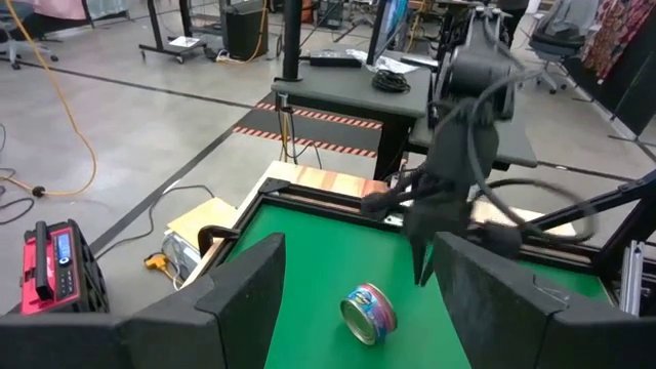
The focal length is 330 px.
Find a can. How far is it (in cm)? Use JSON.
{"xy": [367, 311], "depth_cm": 47.0}
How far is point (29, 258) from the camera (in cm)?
111.0
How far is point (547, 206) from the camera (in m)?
2.224
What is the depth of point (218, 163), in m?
2.347
